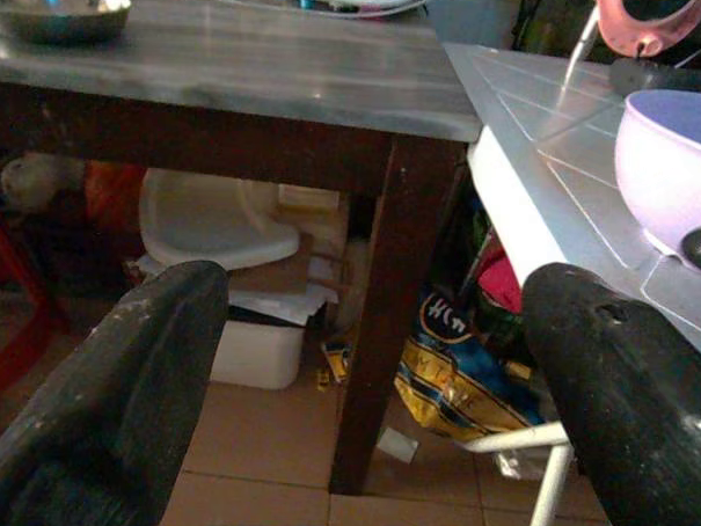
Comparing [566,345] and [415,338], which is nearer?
[566,345]

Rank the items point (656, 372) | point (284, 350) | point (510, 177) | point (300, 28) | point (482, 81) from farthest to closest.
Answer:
point (284, 350) → point (300, 28) → point (482, 81) → point (510, 177) → point (656, 372)

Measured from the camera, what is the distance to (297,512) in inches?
30.23

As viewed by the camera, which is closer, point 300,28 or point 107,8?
point 107,8

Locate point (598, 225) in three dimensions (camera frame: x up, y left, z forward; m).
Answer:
(0.020, -0.134, 0.255)

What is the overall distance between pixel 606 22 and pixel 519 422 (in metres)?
0.58

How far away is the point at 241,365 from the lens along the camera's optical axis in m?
0.86

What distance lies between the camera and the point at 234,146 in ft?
1.32

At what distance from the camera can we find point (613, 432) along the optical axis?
7.2cm

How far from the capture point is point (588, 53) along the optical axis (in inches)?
22.78

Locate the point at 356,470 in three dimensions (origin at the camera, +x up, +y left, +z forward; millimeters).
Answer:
(-337, -9, 764)

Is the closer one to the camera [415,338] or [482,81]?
[482,81]

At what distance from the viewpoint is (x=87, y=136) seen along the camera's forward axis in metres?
0.40

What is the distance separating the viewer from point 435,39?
0.58 m

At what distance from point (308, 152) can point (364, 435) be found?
46.7cm

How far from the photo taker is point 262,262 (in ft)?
2.70

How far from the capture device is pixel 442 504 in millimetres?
814

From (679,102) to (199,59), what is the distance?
35.7 cm

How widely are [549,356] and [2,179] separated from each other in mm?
1027

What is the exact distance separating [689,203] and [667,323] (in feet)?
0.57

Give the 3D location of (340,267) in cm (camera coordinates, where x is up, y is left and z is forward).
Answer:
(-0.7, 2.0, 88.0)

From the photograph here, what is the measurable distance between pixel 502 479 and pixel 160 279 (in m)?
0.92

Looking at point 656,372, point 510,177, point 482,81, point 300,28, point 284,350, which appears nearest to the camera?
point 656,372
